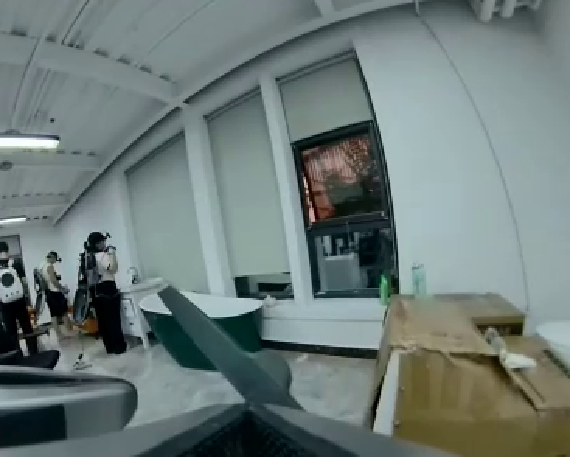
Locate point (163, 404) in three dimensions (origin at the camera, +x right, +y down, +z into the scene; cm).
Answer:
(-83.1, 119.8, 118.0)

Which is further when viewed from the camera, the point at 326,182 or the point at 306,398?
the point at 326,182

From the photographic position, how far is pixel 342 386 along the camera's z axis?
4.376ft

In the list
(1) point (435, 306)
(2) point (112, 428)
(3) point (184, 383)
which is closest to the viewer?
(2) point (112, 428)

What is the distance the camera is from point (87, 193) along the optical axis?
11.930 feet

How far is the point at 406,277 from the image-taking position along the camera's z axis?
1.599 meters

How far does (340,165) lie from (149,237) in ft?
8.526

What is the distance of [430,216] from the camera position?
1.546 metres

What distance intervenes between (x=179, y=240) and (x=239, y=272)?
0.946m

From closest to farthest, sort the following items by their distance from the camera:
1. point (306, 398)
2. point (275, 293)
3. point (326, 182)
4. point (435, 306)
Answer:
point (435, 306) < point (306, 398) < point (326, 182) < point (275, 293)

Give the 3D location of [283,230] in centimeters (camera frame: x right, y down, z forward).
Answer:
(-1.3, 2.0, 215.5)

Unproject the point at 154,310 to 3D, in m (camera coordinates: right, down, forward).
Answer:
(-1.137, 0.676, 1.750)

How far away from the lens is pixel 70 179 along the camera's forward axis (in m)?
3.337

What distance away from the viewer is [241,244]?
2.365 m

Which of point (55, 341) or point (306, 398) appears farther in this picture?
point (55, 341)

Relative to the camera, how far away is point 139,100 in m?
2.332

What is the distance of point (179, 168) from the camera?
2.709m

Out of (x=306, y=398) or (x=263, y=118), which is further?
(x=263, y=118)

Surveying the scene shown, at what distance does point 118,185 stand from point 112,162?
16.97 inches

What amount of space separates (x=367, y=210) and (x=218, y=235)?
144.6cm

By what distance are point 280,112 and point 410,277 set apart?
1.765 m

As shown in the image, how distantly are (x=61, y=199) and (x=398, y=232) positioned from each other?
19.010 feet

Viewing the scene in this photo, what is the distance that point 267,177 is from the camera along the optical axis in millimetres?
2233
